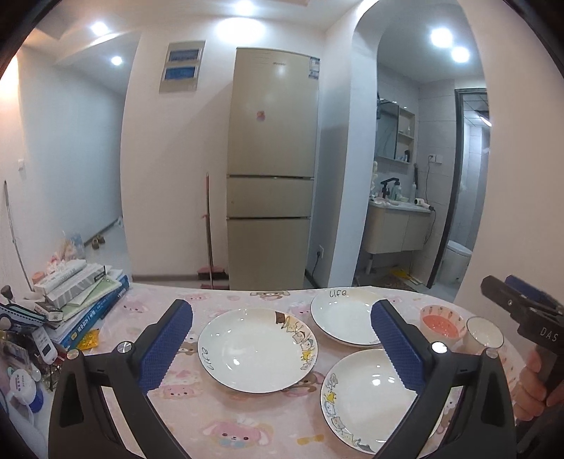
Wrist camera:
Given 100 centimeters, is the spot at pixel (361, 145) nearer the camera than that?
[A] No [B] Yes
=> [A]
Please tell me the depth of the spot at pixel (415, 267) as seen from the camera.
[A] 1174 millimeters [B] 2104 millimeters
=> [B]
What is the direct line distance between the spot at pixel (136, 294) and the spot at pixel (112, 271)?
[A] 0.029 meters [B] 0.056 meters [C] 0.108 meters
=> [C]
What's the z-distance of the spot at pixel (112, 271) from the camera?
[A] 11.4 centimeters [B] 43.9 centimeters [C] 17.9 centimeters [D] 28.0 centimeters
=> [B]
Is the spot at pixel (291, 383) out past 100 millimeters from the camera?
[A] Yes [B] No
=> [A]
